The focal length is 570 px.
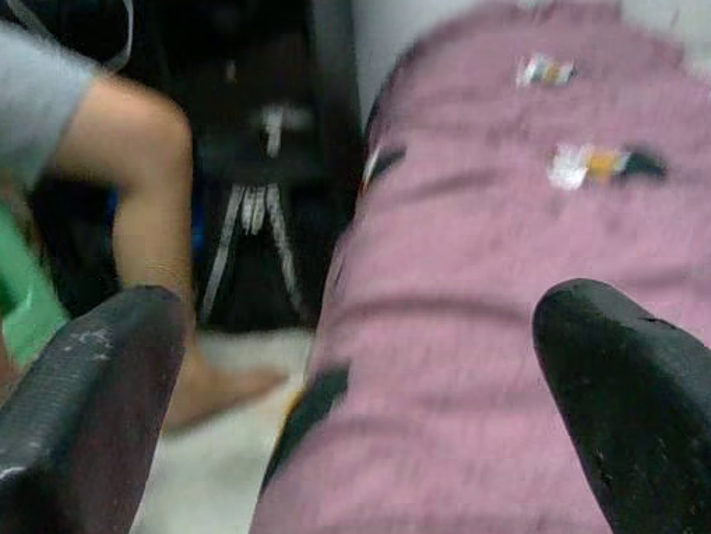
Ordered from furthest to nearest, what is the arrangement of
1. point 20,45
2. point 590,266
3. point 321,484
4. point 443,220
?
1. point 20,45
2. point 443,220
3. point 590,266
4. point 321,484

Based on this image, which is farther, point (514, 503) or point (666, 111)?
point (666, 111)

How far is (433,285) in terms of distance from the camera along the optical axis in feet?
1.355

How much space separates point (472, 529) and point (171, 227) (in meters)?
0.686

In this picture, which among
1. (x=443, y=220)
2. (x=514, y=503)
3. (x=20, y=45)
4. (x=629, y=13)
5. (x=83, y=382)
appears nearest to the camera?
(x=83, y=382)

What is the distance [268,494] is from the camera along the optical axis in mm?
317

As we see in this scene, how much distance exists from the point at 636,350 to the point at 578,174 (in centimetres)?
57.6

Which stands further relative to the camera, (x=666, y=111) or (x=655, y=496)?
(x=666, y=111)

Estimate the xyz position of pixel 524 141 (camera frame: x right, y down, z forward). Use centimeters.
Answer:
(21.0, -15.7, 72.4)

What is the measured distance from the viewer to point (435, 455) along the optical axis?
27.8 cm

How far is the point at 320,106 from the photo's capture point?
102.2 centimetres

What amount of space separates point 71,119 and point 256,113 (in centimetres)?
37.1

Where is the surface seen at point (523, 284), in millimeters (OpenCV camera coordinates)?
(116, 12, 400)

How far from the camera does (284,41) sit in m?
0.979

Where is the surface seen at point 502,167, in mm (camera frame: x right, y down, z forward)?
(163, -112, 647)

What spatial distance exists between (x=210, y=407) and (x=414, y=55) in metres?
0.832

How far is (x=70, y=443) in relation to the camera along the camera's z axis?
0.058 meters

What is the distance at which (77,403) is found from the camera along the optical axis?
61mm

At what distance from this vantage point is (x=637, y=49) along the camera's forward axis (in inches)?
40.81

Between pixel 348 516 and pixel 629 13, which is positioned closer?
pixel 348 516

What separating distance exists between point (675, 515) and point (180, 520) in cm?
83.0

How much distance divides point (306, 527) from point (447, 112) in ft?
2.359

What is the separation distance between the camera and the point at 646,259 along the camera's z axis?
0.422m
